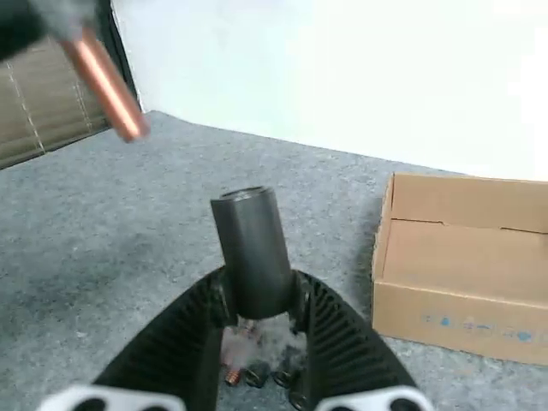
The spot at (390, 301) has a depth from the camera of 0.247 m.
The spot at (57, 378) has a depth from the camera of 0.260 m.
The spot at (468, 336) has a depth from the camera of 0.242 m.
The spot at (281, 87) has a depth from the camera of 0.537 m.
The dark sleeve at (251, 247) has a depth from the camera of 0.113 m.
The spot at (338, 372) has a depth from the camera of 0.084 m.
